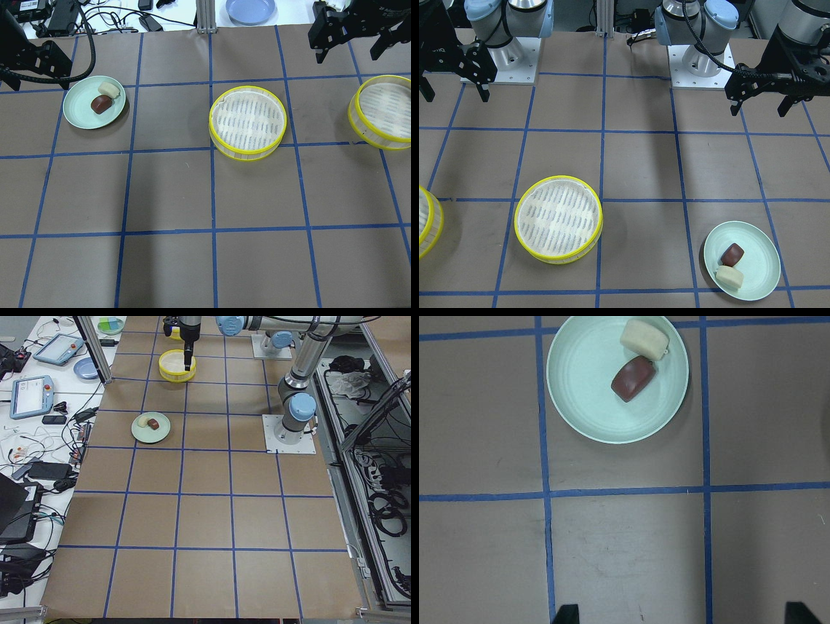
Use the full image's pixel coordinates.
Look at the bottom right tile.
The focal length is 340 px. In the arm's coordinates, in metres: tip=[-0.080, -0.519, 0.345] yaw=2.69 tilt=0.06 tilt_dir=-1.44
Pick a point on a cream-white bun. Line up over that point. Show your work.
Cream-white bun: pixel (645, 338)
Spot straight below the gripper: (670, 516)
Error right in the image: about -0.032 m
Error up in the image: about 0.250 m
Image right, in the arm's axes = (cos(yaw), sin(yaw)) = (cos(2.69), sin(2.69)) = (-0.900, 0.436)
Image up, in the arm's axes = (-sin(yaw), cos(yaw)) = (-0.436, -0.900)
Move = error right * image right + error up * image up = -0.032 * (-0.900, 0.436) + 0.250 * (-0.436, -0.900) = (-0.080, -0.239) m
Goal = tip + move = (-0.080, -0.519) + (-0.080, -0.239) = (-0.160, -0.758) m
Distance to move = sqrt((-0.080)^2 + (-0.239)^2) = 0.252 m
Lined up to begin with (within 0.02 m)? 0.252 >= 0.02, so no
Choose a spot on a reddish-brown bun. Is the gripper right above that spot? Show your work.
Reddish-brown bun: pixel (633, 379)
Spot straight below the gripper: (670, 516)
Error right in the image: about -0.049 m
Error up in the image: about 0.192 m
Image right, in the arm's axes = (cos(yaw), sin(yaw)) = (cos(2.69), sin(2.69)) = (-0.900, 0.436)
Image up, in the arm's axes = (-sin(yaw), cos(yaw)) = (-0.436, -0.900)
Move = error right * image right + error up * image up = -0.049 * (-0.900, 0.436) + 0.192 * (-0.436, -0.900) = (-0.040, -0.194) m
Goal = tip + move = (-0.080, -0.519) + (-0.040, -0.194) = (-0.120, -0.713) m
Distance to move = sqrt((-0.040)^2 + (-0.194)^2) = 0.198 m
Lined up (within 0.02 m)? 0.198 >= 0.02, so no
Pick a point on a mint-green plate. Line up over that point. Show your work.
Mint-green plate: pixel (587, 396)
Spot straight below the gripper: (670, 516)
Error right in the image: about -0.120 m
Error up in the image: about 0.179 m
Image right, in the arm's axes = (cos(yaw), sin(yaw)) = (cos(2.69), sin(2.69)) = (-0.900, 0.436)
Image up, in the arm's axes = (-sin(yaw), cos(yaw)) = (-0.436, -0.900)
Move = error right * image right + error up * image up = -0.120 * (-0.900, 0.436) + 0.179 * (-0.436, -0.900) = (0.030, -0.213) m
Goal = tip + move = (-0.080, -0.519) + (0.030, -0.213) = (-0.050, -0.732) m
Distance to move = sqrt(0.030^2 + (-0.213)^2) = 0.215 m
Lined up to begin with (within 0.02 m)? 0.215 >= 0.02, so no
